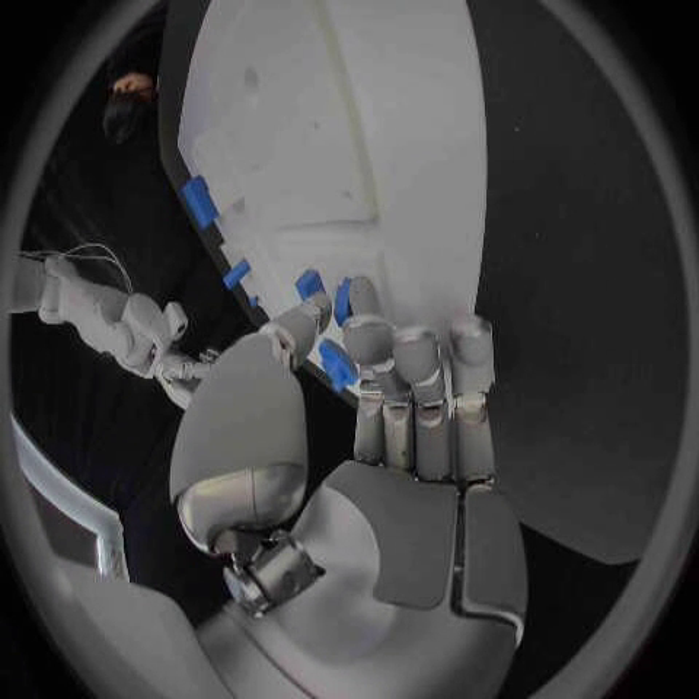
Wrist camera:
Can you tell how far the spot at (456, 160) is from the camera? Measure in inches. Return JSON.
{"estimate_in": 2.4}
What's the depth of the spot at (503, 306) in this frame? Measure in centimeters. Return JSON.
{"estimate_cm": 8.9}
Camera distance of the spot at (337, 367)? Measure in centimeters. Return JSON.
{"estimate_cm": 23.7}
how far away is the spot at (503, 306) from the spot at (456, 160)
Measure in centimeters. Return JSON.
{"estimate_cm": 6.4}
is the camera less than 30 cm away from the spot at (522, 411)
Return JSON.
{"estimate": true}
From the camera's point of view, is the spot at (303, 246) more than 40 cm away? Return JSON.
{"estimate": false}
